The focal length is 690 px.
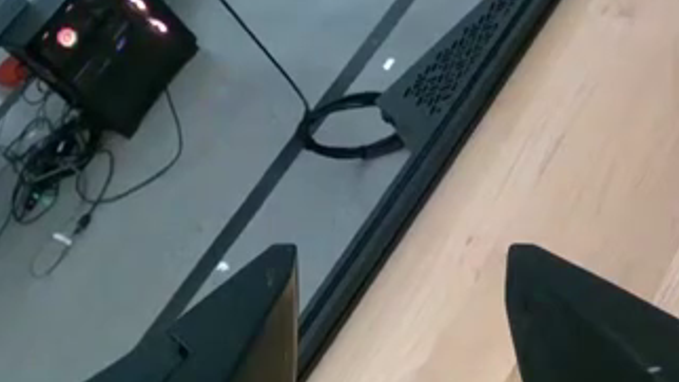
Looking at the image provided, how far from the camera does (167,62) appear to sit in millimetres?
2580

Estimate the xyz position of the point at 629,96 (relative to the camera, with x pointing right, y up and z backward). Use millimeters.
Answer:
(184, 60, -430)

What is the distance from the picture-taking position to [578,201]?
0.41 m

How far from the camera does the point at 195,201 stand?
81.95 inches

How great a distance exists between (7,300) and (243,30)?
4.078ft

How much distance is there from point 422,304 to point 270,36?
207.8 cm

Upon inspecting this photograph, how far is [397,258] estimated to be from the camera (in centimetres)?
45.3

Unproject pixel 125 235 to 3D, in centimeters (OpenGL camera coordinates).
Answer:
(-68.0, -13.8, -217.7)

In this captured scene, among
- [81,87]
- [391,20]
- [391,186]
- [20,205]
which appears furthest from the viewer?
[20,205]

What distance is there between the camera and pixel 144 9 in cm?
248.0

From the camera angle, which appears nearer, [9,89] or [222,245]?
[222,245]

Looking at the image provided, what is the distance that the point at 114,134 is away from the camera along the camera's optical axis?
2.58 meters

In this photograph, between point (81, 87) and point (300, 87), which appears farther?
point (81, 87)

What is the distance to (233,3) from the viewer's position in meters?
2.68

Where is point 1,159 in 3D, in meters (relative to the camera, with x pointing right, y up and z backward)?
(-1.457, 0.138, -2.920)

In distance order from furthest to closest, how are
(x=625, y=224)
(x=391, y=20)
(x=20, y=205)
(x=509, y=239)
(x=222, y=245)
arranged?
1. (x=20, y=205)
2. (x=391, y=20)
3. (x=222, y=245)
4. (x=509, y=239)
5. (x=625, y=224)

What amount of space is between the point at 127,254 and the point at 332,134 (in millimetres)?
753

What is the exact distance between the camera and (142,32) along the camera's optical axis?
2493 mm

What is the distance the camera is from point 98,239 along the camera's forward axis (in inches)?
88.08

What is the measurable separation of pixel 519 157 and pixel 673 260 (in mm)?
119

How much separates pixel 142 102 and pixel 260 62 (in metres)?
0.52

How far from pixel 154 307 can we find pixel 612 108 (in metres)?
1.67

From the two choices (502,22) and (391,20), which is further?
(391,20)
